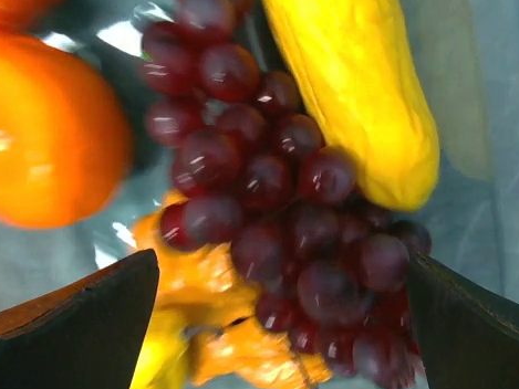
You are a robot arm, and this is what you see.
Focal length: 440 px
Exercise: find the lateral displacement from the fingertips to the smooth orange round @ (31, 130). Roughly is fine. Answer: left by 94 millimeters
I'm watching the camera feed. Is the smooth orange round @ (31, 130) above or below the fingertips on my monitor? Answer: above
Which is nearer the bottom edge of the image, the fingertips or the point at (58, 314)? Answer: the point at (58, 314)
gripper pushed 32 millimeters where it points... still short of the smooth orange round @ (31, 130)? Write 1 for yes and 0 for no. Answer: 1
